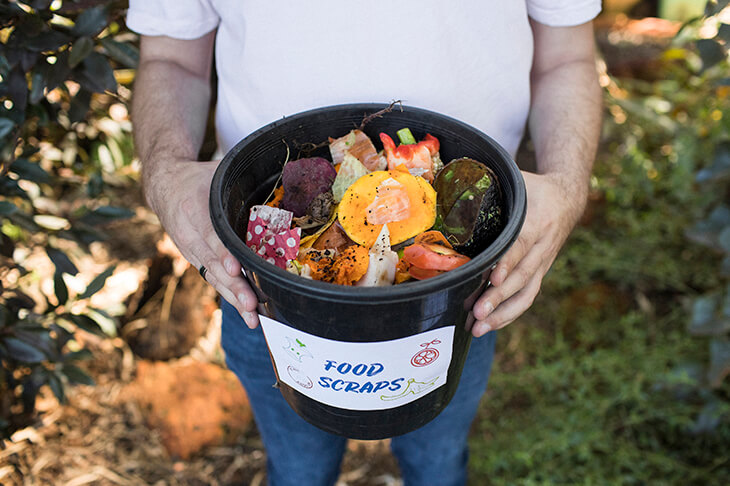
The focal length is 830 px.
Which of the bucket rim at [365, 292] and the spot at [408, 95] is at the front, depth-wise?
The bucket rim at [365, 292] is closest.
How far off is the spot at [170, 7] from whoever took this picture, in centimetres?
Approximately 97 centimetres.
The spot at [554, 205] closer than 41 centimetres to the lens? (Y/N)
N
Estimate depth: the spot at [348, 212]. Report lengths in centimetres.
The depth is 80 centimetres.
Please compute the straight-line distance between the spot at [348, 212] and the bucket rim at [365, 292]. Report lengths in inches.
Around 5 inches, point to point.
